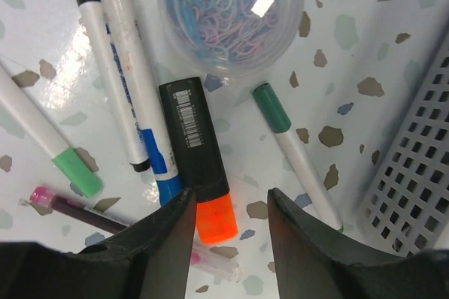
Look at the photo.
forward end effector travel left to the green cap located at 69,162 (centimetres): 2
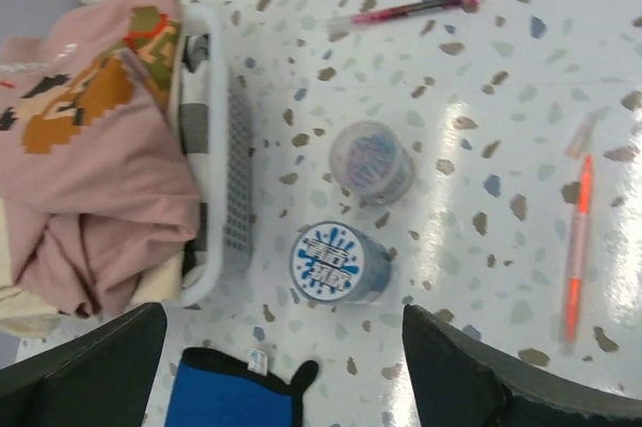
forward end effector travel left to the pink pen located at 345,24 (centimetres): 36
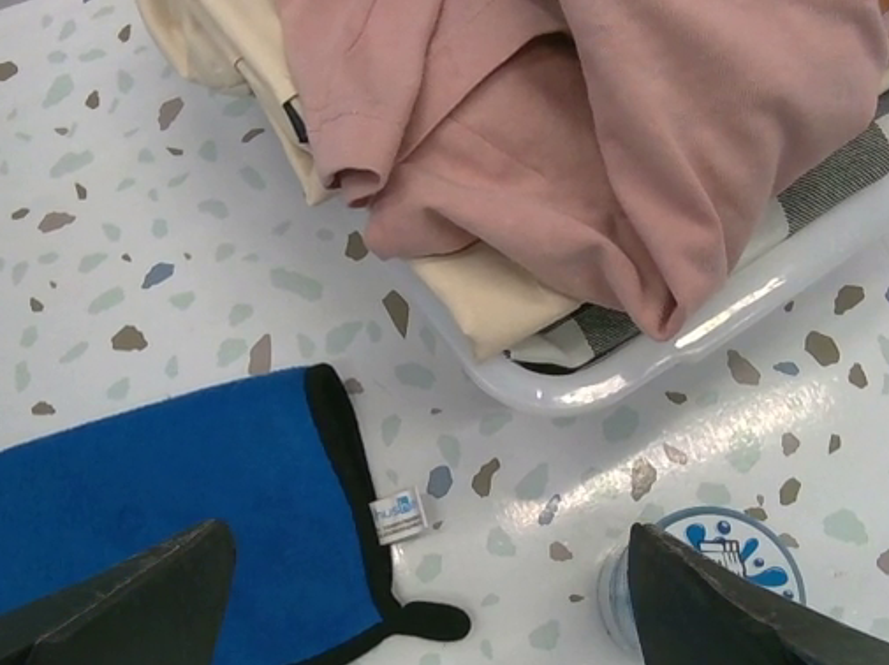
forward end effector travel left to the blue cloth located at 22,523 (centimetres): 10
